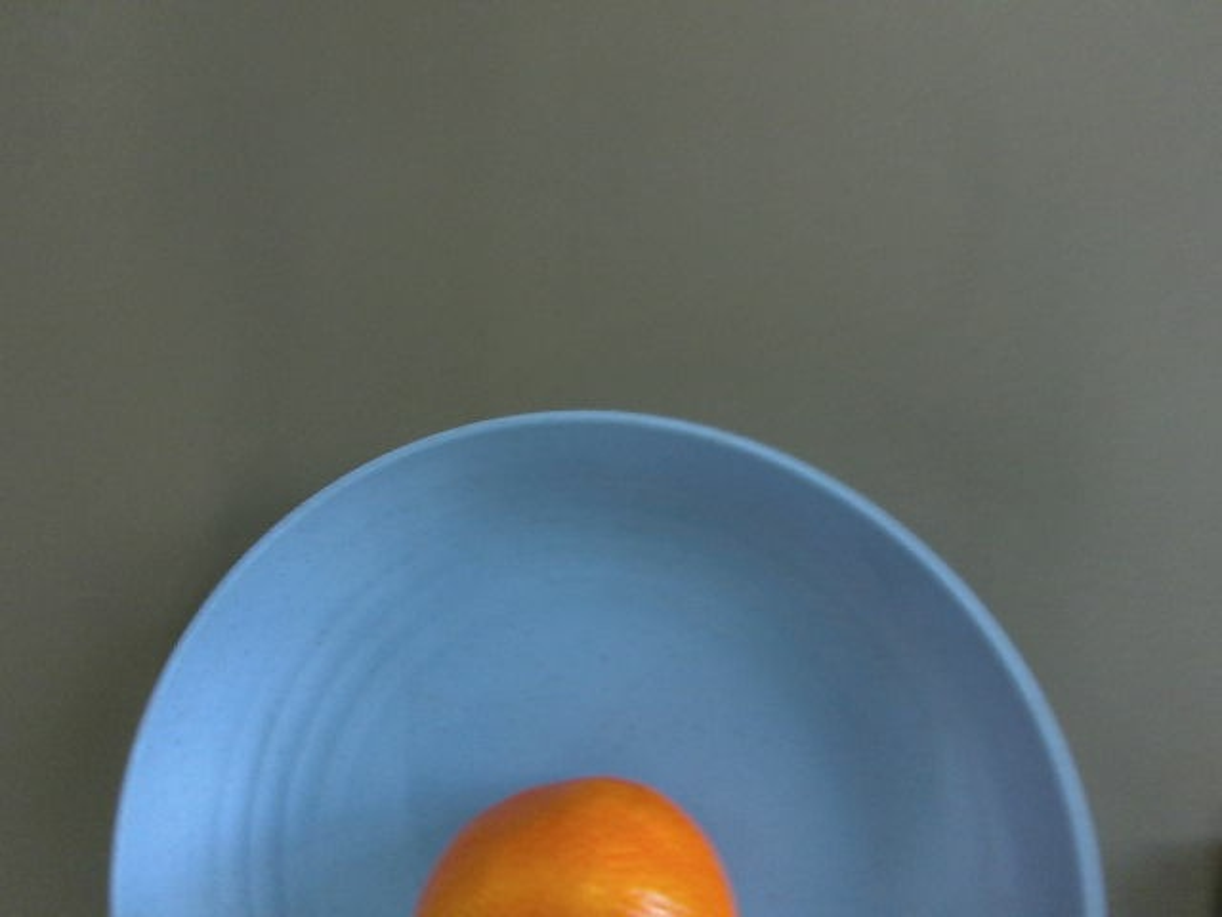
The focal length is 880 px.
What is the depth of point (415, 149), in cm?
23.7
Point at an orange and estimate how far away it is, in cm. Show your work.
Position in the image: (592, 845)
Endpoints: (449, 847), (711, 847)
Size in pixels = 711 − 449 = 262 px
Physical size ≈ 6.0 cm
Depth = focal length × physical size ÷ size in pixels = 880 × 6.0 ÷ 262 = 20.2 cm
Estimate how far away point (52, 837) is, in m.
0.245
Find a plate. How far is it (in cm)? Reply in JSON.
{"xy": [527, 600], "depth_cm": 22.5}
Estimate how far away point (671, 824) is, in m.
0.198
